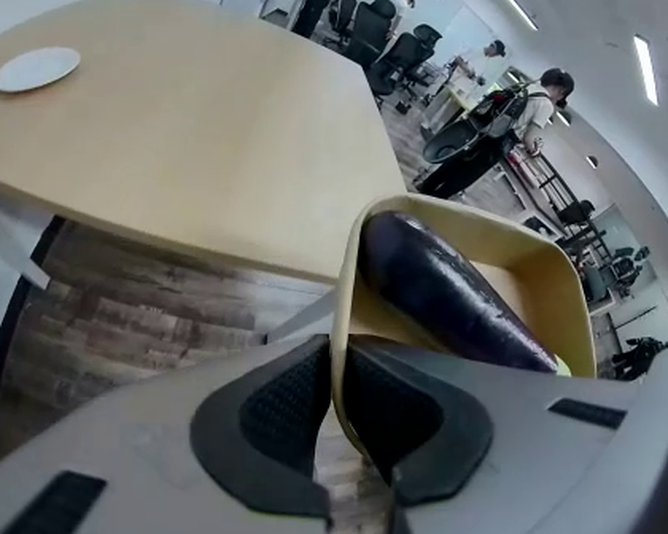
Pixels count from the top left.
Operator: What's the distance from my viewpoint to point 304,294? Use mm. Just the number.
Robot: 1030
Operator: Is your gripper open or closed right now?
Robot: Closed on the container's edge.
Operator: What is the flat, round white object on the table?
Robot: It's a white plate.
Operator: Checking: how far is the light wooden table at 196,131 from my camera right now? Use mm. Just the number.
Robot: 246
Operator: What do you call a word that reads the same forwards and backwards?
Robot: A palindrome.
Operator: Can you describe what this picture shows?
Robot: My gripper is holding the edge of a tan container with an eggplant in it, beside a light wooden table with a white plate on it, in an office-like room with people in the background.
